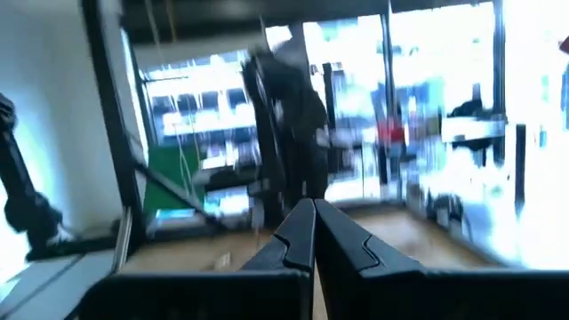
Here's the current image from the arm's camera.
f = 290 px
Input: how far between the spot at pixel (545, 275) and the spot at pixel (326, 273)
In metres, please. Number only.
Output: 0.06
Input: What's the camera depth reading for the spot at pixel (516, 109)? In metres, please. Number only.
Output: 2.27
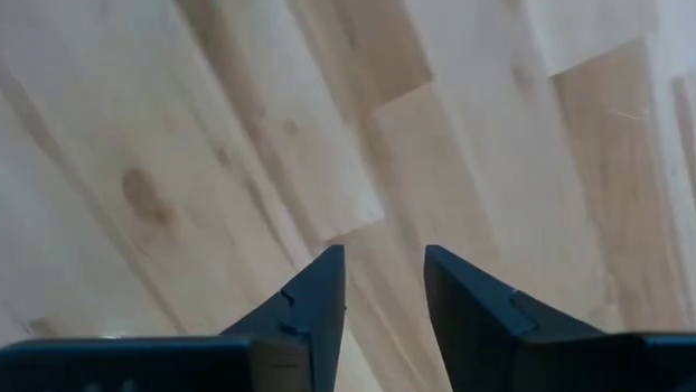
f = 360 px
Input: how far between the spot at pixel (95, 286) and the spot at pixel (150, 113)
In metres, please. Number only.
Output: 0.11
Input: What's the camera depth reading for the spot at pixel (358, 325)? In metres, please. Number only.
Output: 0.20
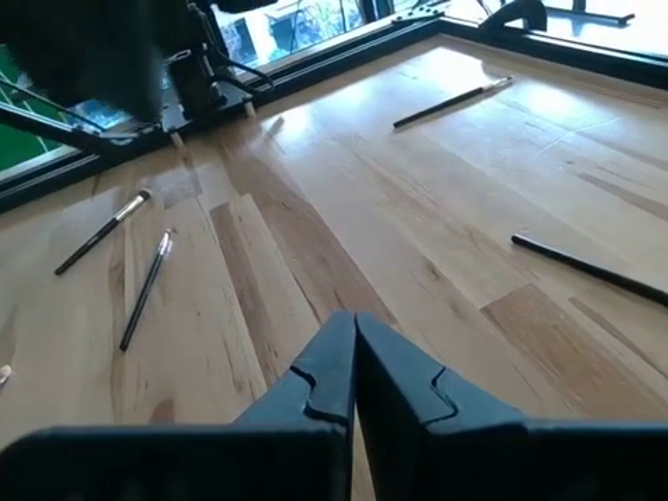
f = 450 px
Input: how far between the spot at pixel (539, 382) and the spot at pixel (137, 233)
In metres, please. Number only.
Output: 0.38
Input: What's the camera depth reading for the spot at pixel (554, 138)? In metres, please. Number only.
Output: 0.39
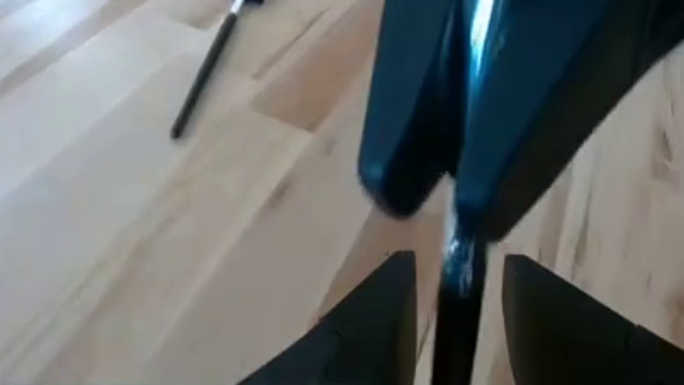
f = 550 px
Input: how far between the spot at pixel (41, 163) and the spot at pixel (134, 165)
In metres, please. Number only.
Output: 0.04
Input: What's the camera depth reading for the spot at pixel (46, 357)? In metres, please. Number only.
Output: 0.20
